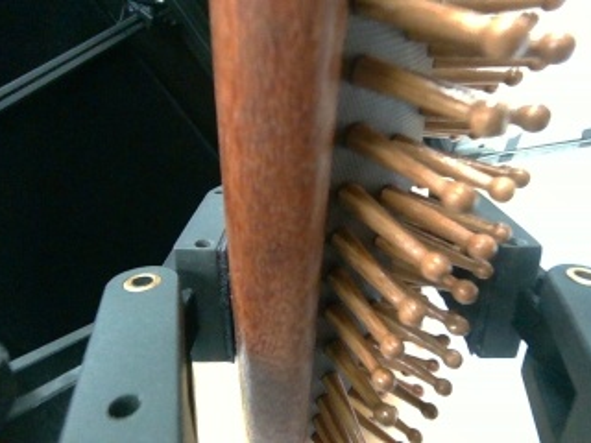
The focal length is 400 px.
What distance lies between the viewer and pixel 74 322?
1.086 meters

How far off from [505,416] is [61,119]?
3.778 ft

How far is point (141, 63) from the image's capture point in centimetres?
116.0

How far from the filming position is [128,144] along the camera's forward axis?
114.5 centimetres

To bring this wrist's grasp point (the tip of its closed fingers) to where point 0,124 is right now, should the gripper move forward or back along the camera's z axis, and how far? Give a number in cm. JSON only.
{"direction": "forward", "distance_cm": 83.8}

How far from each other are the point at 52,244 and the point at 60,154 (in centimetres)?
23.0

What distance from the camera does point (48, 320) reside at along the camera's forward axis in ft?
3.436

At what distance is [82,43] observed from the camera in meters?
1.059

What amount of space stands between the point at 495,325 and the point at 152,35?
131.3cm

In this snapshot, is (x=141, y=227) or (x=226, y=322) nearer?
(x=226, y=322)

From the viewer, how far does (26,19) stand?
38.70 inches

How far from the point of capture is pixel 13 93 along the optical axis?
3.134 ft

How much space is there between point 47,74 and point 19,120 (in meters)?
0.133

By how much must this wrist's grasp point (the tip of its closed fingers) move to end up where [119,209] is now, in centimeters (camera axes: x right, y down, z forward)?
(-50.3, -4.0, 102.4)

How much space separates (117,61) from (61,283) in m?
0.615

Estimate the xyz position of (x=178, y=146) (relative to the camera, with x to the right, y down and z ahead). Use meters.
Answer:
(-0.356, -0.228, 1.238)

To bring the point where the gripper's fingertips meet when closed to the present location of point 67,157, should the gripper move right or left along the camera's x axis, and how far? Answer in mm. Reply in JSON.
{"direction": "left", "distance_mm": 596}

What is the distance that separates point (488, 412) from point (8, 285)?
3.691 feet

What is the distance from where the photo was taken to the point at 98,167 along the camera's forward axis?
43.14 inches

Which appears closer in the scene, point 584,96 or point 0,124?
point 0,124

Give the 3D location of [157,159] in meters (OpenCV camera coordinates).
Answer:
(-0.404, -0.183, 1.199)

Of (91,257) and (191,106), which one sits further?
(191,106)

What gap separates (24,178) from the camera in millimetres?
990

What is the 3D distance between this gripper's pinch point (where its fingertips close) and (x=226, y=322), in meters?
0.041

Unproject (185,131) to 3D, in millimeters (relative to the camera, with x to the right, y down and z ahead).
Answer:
(-337, -276, 1250)

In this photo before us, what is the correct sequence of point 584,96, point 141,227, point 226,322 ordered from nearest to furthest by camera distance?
point 226,322, point 141,227, point 584,96

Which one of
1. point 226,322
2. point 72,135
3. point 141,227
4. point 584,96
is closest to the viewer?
point 226,322
